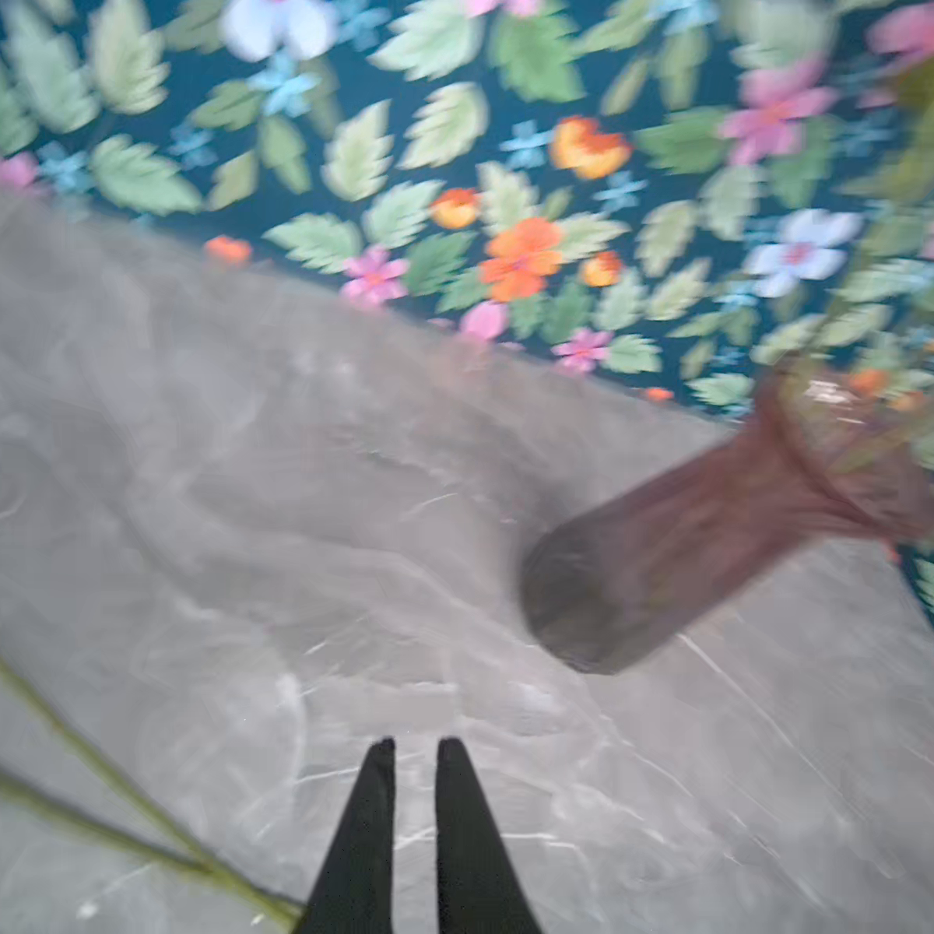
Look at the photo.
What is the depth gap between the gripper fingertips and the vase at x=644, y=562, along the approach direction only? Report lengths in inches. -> 7.4 inches.
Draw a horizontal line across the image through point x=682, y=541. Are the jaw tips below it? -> Yes.
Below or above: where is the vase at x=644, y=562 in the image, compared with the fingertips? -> Above.
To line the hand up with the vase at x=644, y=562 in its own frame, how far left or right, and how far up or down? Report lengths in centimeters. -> 12.9 centimeters right and 9.5 centimeters down.
